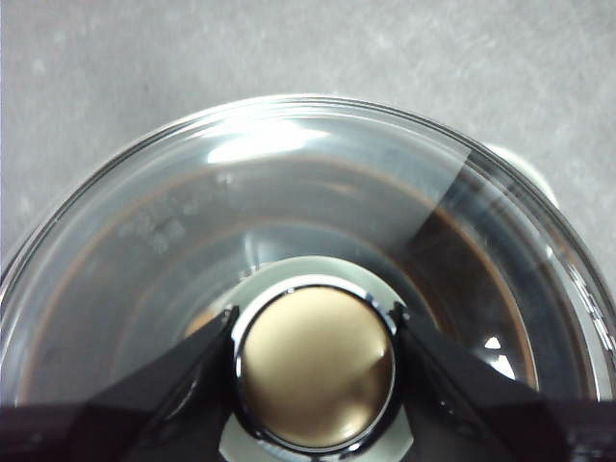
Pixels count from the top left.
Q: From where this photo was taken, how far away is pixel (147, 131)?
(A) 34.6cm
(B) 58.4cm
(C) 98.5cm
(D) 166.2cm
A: A
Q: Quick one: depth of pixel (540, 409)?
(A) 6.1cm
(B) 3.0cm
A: A
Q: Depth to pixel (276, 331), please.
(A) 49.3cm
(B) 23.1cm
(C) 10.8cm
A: C
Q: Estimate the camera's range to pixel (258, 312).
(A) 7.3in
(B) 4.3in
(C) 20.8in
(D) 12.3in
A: B
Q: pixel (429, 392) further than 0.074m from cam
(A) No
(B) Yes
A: B
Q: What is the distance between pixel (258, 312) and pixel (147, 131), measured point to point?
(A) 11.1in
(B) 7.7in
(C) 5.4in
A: A
